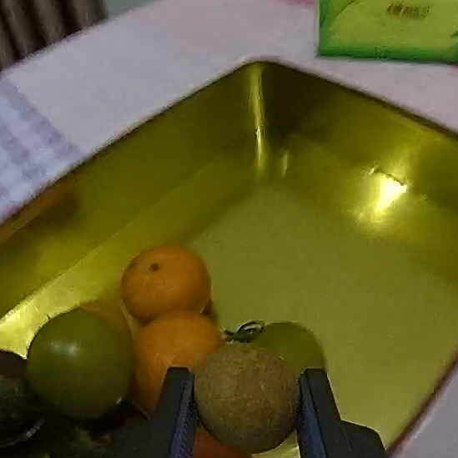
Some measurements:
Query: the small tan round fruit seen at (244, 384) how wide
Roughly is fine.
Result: about 2 centimetres
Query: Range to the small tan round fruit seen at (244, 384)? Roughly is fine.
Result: about 11 centimetres
